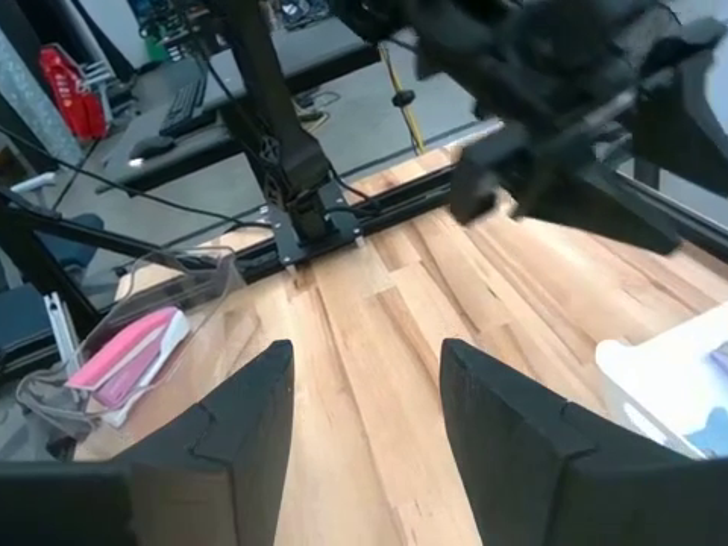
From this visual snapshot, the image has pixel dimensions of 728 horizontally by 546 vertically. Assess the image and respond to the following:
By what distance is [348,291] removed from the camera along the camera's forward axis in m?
0.638

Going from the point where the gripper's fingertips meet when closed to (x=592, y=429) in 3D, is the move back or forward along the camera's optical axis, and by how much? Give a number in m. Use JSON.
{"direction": "back", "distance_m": 0.041}

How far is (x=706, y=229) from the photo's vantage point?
1.738ft

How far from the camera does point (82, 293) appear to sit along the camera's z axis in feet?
2.172

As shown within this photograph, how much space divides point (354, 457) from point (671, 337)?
27.7 cm

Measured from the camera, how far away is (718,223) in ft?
1.740

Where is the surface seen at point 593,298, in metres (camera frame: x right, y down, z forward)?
(0.233, 0.026, 0.520)

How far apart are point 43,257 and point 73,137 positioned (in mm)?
4607

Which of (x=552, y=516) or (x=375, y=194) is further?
(x=375, y=194)

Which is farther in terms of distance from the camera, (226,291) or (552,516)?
(226,291)

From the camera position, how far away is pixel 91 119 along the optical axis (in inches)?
172.64

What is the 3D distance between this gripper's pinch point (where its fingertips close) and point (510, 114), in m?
0.233

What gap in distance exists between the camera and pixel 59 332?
624 millimetres

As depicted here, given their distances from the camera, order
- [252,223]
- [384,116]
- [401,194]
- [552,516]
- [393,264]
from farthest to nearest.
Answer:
[384,116]
[252,223]
[401,194]
[393,264]
[552,516]

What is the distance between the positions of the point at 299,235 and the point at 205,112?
2.176 feet

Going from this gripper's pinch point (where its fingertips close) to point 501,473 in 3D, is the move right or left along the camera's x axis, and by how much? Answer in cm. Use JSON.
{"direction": "right", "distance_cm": 2.0}

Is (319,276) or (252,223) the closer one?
(319,276)

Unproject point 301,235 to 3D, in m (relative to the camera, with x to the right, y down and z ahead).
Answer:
(-0.094, -0.055, 0.721)

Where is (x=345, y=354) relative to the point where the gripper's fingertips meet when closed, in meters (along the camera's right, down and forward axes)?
(-0.024, 0.072, 0.444)

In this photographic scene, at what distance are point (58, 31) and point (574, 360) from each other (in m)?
5.927

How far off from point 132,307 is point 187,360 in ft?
0.362

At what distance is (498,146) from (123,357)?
499mm

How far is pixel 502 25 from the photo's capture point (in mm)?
293

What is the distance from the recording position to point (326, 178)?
0.662 meters

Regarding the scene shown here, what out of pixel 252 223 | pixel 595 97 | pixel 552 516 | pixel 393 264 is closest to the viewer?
pixel 552 516

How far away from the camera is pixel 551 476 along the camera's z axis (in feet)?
0.217

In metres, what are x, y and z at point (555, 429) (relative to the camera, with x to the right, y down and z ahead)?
(0.026, 0.021, 0.068)
